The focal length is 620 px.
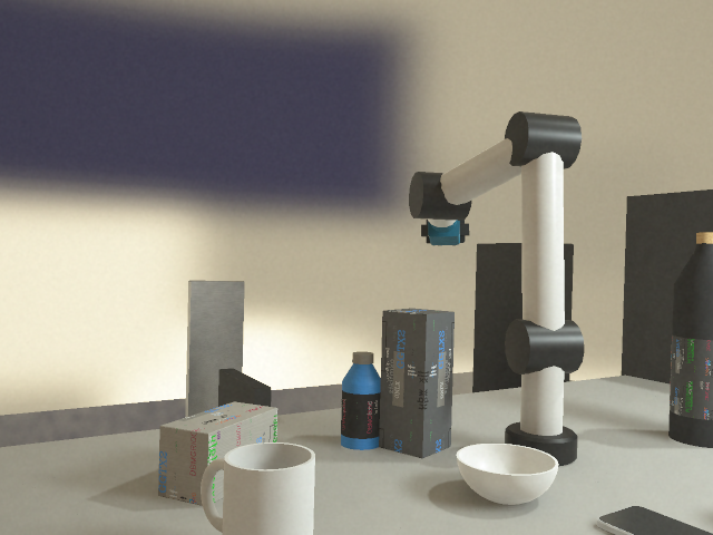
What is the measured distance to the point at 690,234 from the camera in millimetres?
1318

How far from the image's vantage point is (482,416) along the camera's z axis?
103.5 cm

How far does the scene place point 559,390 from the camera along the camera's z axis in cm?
80.4

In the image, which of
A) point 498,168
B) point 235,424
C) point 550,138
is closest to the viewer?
point 235,424

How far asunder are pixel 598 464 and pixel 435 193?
434 millimetres

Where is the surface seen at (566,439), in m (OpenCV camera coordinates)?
(0.269, 0.221, 0.788)

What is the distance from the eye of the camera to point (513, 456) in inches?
28.63

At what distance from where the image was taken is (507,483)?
0.629 metres

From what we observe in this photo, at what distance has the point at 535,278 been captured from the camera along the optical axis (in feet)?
2.654

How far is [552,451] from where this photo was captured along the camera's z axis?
30.70 inches

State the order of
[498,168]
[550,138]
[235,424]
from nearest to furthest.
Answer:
[235,424] < [550,138] < [498,168]

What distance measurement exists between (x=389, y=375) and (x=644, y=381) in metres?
0.811

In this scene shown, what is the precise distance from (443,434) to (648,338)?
30.87 inches

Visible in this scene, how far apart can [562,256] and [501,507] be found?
33.6 cm

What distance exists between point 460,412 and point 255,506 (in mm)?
630

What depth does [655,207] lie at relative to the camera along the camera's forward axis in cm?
139.0

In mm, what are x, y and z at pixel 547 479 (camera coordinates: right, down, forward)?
(198, 220, 639)

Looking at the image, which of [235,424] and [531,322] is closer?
[235,424]

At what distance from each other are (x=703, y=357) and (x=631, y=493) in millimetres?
291

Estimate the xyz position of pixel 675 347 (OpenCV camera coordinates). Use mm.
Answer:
(478, 119, 915)

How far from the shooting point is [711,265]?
88.8 centimetres

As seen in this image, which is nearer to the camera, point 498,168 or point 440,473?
point 440,473
